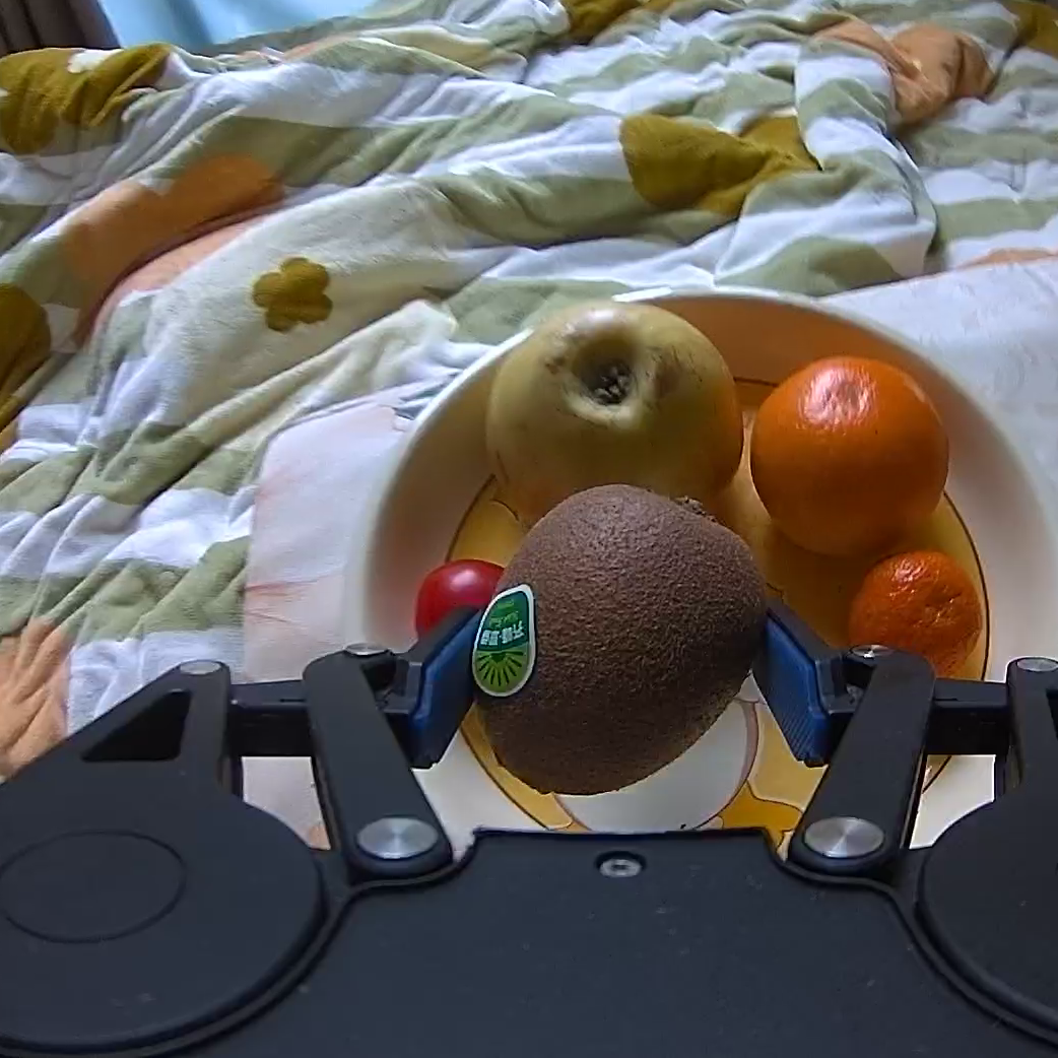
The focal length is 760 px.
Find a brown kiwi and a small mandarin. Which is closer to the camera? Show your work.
Brown kiwi: pixel (636, 643), depth ≈ 11.9 cm
Small mandarin: pixel (915, 612), depth ≈ 17.1 cm
Depths: 11.9 < 17.1
Closer: brown kiwi
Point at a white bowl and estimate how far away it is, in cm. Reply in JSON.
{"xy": [1021, 490], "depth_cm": 19.4}
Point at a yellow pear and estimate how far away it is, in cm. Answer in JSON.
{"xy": [610, 399], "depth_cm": 18.7}
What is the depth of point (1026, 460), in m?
0.20
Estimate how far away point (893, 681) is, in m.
0.09
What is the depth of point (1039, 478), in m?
0.19
